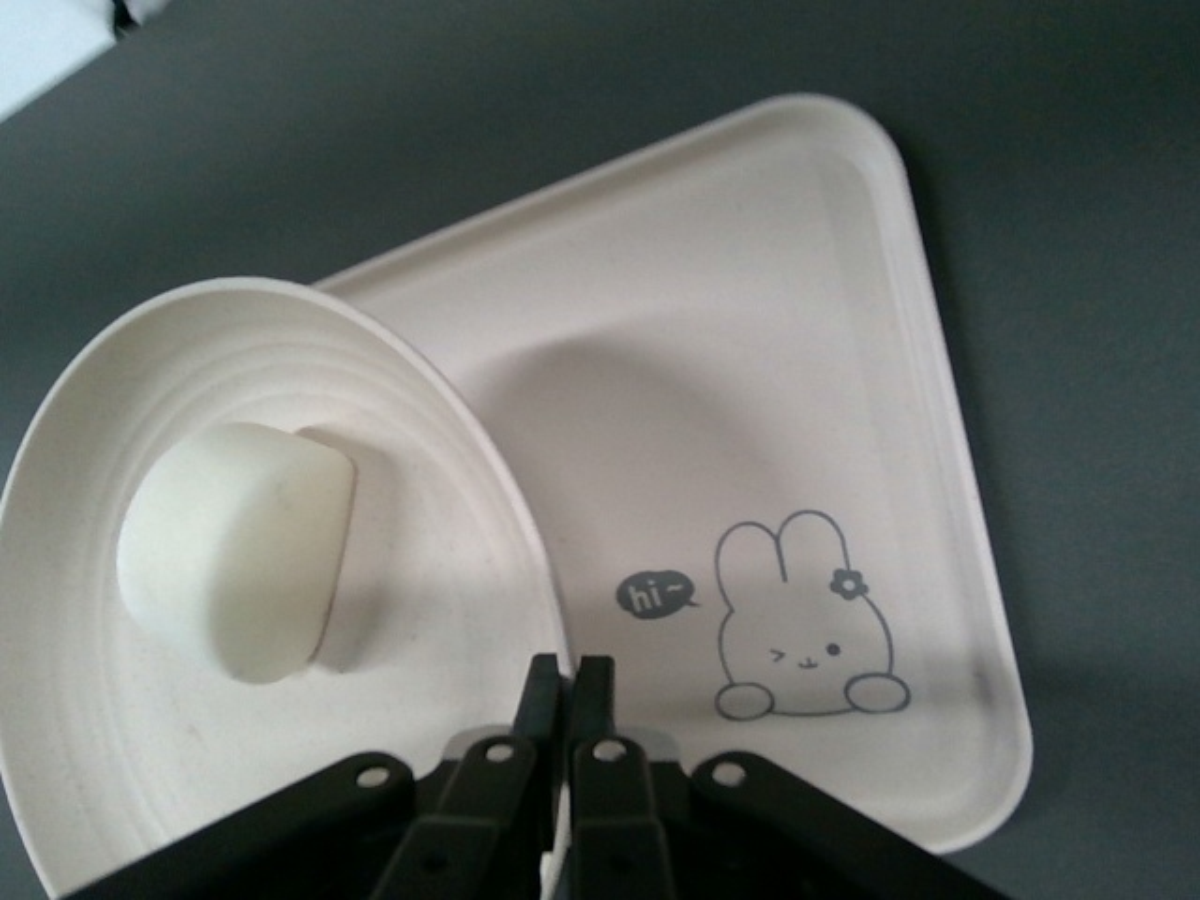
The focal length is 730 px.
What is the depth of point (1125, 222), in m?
0.186
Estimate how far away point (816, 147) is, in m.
0.218
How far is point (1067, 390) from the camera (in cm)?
19.1
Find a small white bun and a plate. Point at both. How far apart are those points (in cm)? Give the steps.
Small white bun: pixel (231, 542), depth ~ 15.5 cm
Plate: pixel (132, 745), depth ~ 20.1 cm
Gap in the image plane ~ 8.1 cm
Depth gap = 20.1 - 15.5 = 4.6 cm
Total distance = sqrt(gap in the image plane**2 + depth gap**2) = sqrt(8.1**2 + 4.6**2) = 9.3 cm
